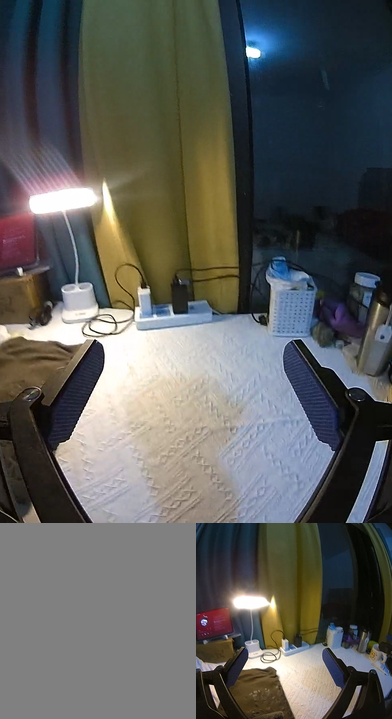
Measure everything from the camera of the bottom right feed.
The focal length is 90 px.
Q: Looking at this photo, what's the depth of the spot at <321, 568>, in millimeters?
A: 436 mm
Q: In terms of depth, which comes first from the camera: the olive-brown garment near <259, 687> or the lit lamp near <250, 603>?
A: the olive-brown garment
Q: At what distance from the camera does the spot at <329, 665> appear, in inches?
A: 3.6 in
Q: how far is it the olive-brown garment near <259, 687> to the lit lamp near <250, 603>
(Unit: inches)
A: 14.6 in
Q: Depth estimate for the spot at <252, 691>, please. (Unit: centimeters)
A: 23.2 cm
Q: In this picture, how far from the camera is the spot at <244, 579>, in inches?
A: 15.3 in
